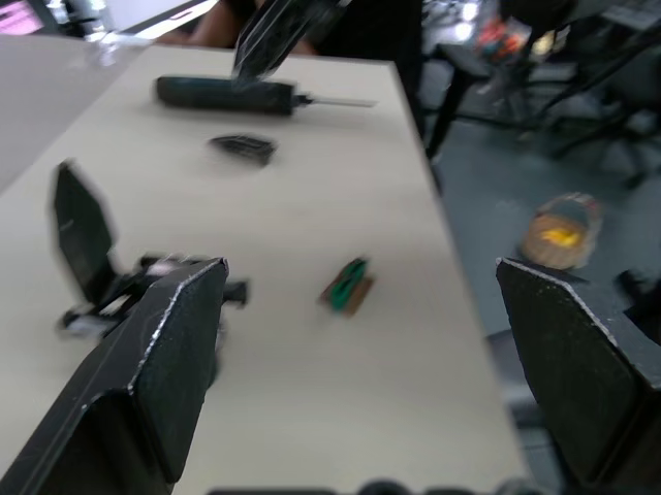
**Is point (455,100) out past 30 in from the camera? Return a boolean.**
true

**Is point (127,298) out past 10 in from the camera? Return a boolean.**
false

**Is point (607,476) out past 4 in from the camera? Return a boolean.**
false

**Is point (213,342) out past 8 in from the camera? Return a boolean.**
false

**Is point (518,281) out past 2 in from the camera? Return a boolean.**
true

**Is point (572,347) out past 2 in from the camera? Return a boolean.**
true

